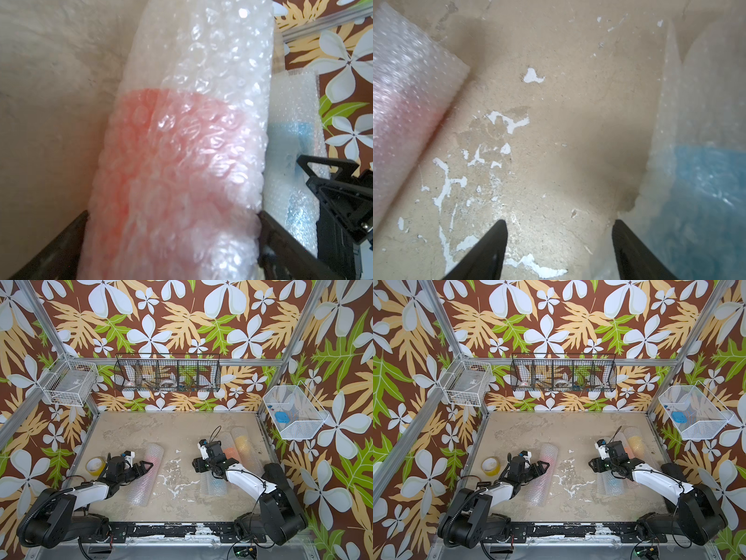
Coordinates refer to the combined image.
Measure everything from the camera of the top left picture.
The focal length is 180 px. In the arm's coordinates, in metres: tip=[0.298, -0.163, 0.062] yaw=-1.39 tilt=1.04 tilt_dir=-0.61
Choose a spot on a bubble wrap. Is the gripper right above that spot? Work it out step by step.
Bubble wrap: at (211, 27)
Going straight down, the gripper lands at: (175, 222)
Gap right in the image ≈ -0.010 m (measured in the arm's xy plane; from this camera angle, the point appears right of the landing spot)
Gap up in the image ≈ 0.085 m
Image right, in the arm's axes = (cos(yaw), sin(yaw)) = (cos(-1.39), sin(-1.39)) = (0.180, -0.984)
Image up, in the arm's axes = (-sin(yaw), cos(yaw)) = (0.984, 0.180)
Move = gap right * image right + gap up * image up = -0.010 * (0.180, -0.984) + 0.085 * (0.984, 0.180) = (0.082, 0.025) m
New position = tip + move = (0.298, -0.163) + (0.082, 0.025) = (0.380, -0.138) m
Distance to move = sqrt(0.082^2 + 0.025^2) = 0.086 m
Lined up (within 0.02 m)? 0.086 >= 0.02, so no
